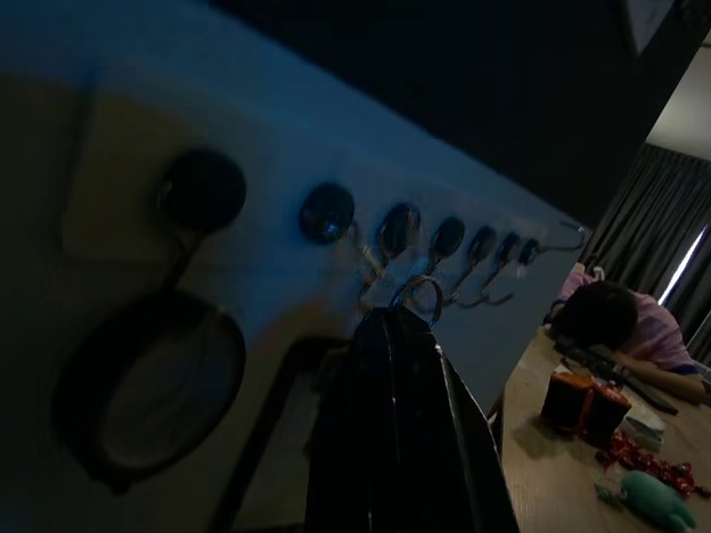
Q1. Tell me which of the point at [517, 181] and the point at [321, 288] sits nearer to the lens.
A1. point at [321, 288]

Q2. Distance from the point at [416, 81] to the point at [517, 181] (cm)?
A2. 11.3

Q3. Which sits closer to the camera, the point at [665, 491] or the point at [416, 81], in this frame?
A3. point at [416, 81]

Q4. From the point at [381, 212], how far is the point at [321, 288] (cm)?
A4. 3.3

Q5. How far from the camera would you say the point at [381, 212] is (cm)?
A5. 15.9

